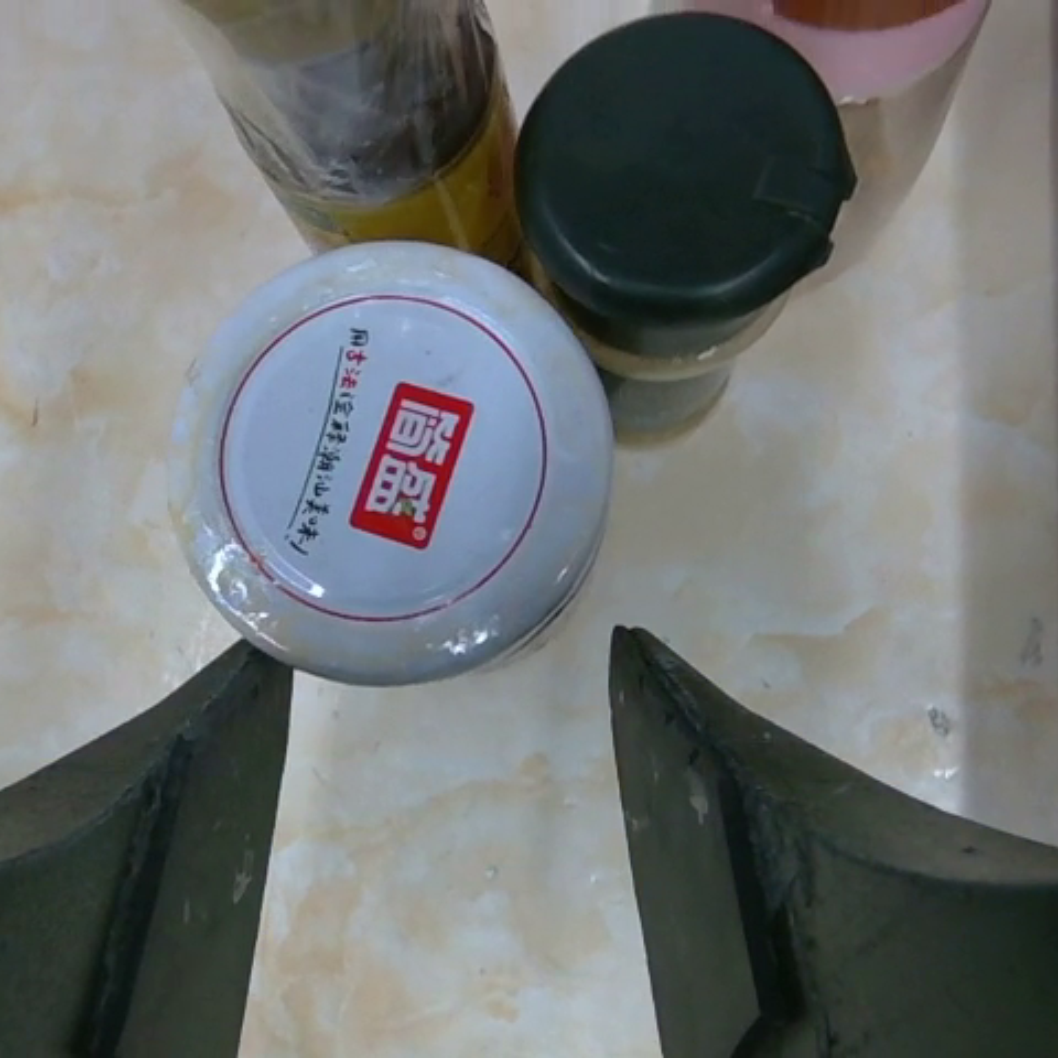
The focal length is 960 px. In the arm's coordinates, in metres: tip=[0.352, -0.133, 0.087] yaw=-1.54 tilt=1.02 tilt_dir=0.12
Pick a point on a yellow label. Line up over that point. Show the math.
Yellow label: pixel (461, 210)
Spot straight below the gripper: (447, 652)
Offset right in the image ≈ 0.006 m
Offset up in the image ≈ 0.057 m
Image right, in the arm's axes = (cos(yaw), sin(yaw)) = (cos(-1.54), sin(-1.54)) = (0.031, -1.000)
Image up, in the arm's axes = (-sin(yaw), cos(yaw)) = (1.000, 0.031)
Move = offset right * image right + offset up * image up = 0.006 * (0.031, -1.000) + 0.057 * (1.000, 0.031) = (0.057, -0.004) m
Goal = tip + move = (0.352, -0.133) + (0.057, -0.004) = (0.409, -0.137) m
Distance to move = sqrt(0.057^2 + (-0.004)^2) = 0.057 m
Already lined up (within 0.02 m)? 0.057 >= 0.02, so no
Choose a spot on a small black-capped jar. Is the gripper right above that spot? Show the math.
Small black-capped jar: pixel (682, 148)
Spot straight below the gripper: (447, 652)
Offset right in the image ≈ 0.034 m
Offset up in the image ≈ 0.061 m
Image right, in the arm's axes = (cos(yaw), sin(yaw)) = (cos(-1.54), sin(-1.54)) = (0.031, -1.000)
Image up, in the arm's axes = (-sin(yaw), cos(yaw)) = (1.000, 0.031)
Move = offset right * image right + offset up * image up = 0.034 * (0.031, -1.000) + 0.061 * (1.000, 0.031) = (0.062, -0.032) m
Goal = tip + move = (0.352, -0.133) + (0.062, -0.032) = (0.414, -0.165) m
Distance to move = sqrt(0.062^2 + (-0.032)^2) = 0.070 m
Lined up (within 0.02 m)? 0.070 >= 0.02, so no
